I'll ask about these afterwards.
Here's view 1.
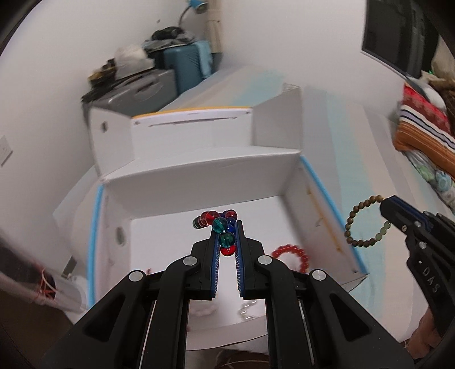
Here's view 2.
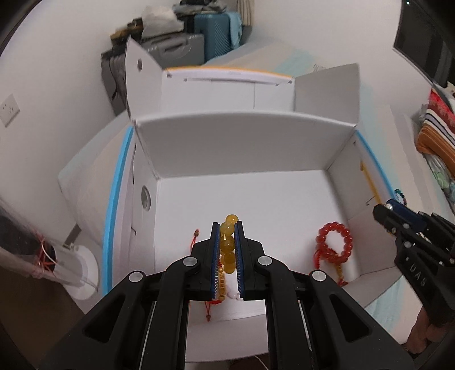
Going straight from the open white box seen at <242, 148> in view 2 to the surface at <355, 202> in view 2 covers 21.6cm.
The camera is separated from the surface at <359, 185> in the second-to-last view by 41.7cm.
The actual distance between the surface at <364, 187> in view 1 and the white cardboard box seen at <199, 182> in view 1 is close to 47.8cm.
